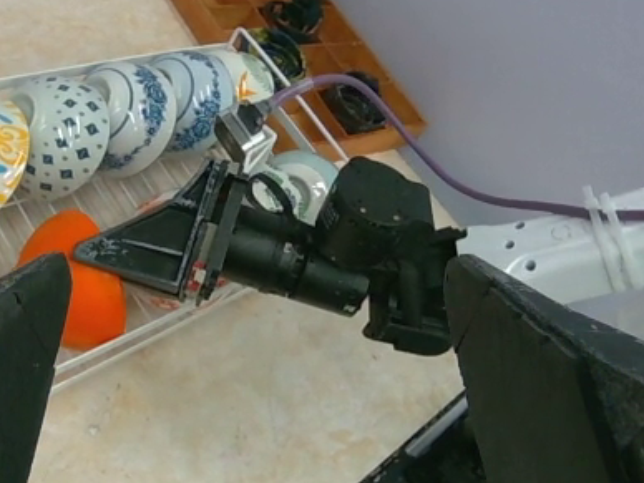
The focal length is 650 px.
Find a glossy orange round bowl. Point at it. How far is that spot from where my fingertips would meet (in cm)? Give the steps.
Where the fingertips would meet: at (258, 272), depth ≈ 14.9 cm
Glossy orange round bowl: at (97, 319), depth ≈ 45.5 cm
Forward = object depth - fingertip depth = 45.5 - 14.9 = 30.6 cm
Right of the fingertips ≈ -11.1 cm
Down from the fingertips ≈ 7.3 cm
Total distance = √(forward² + right² + down²) = √(30.6² + (-11.1)² + 7.3²) = 33.4 cm
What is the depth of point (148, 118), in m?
0.600
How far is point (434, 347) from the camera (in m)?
0.461
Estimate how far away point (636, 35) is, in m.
0.758
